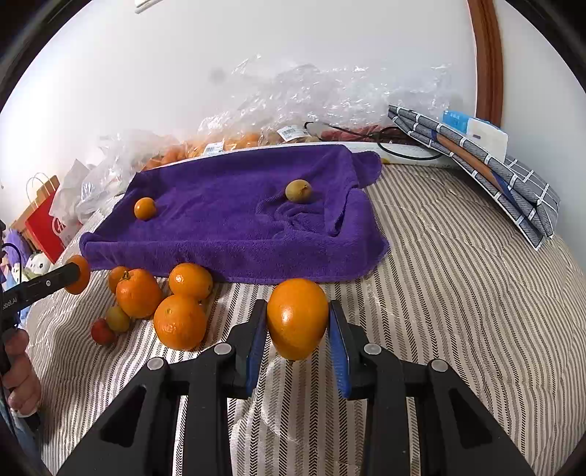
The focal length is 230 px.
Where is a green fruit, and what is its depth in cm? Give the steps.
Pixel: (298, 190)
Opposite edges: (285, 191), (311, 191)
Span in the image = 311 - 285 = 26 px
Real span: about 2.8 cm
Distance from the camera = focal length * real span / span in the image = 230 * 2.8 / 26 = 24.8 cm
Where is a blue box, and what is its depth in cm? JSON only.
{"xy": [456, 120], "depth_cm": 28.3}
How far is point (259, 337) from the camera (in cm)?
9.0
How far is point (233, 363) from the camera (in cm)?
7.5
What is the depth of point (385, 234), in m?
0.202
